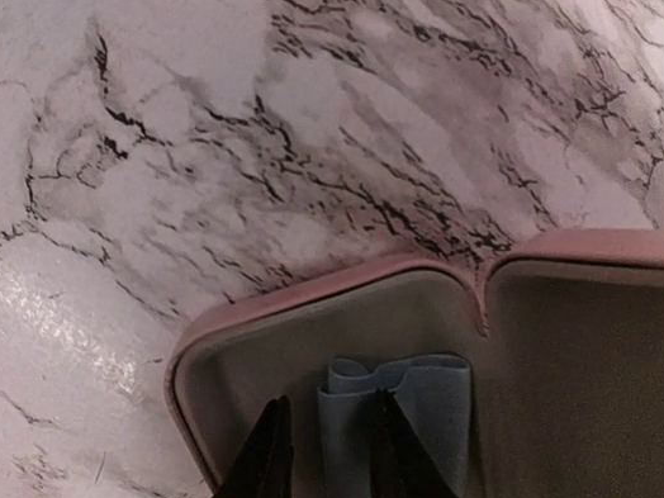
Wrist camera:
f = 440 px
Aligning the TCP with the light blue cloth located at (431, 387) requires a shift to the right.
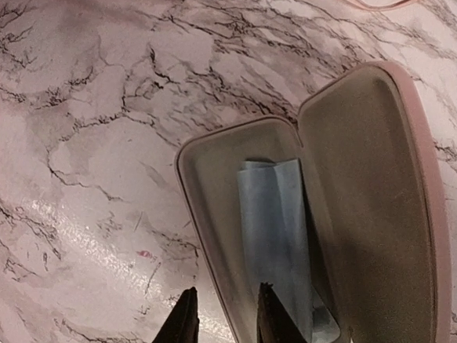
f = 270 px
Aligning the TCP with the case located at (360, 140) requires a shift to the right.
